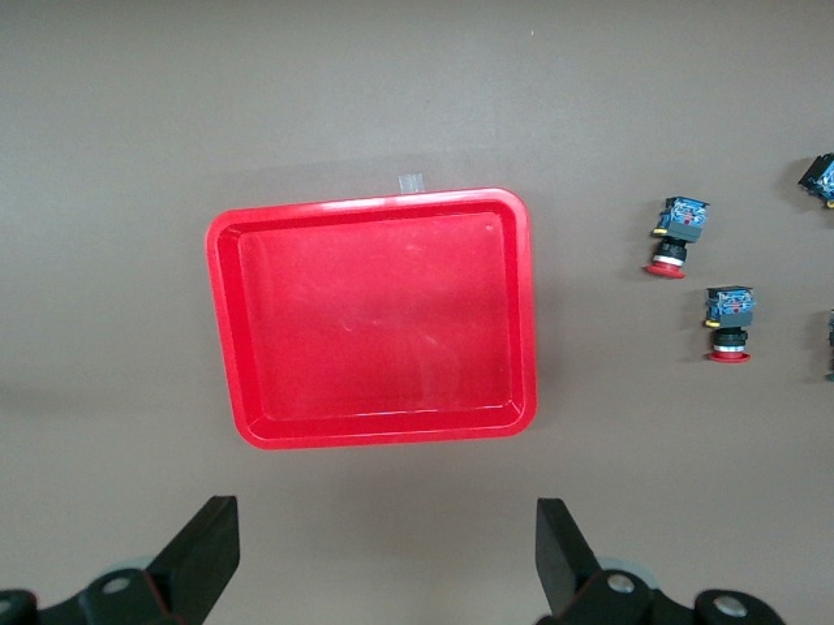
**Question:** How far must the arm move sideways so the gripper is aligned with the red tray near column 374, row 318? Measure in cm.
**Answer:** left: 4.1

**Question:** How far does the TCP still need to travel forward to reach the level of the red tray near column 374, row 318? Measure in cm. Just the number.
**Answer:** 39.2

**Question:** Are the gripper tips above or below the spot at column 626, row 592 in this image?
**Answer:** above

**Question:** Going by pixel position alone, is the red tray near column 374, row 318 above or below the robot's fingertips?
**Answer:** above

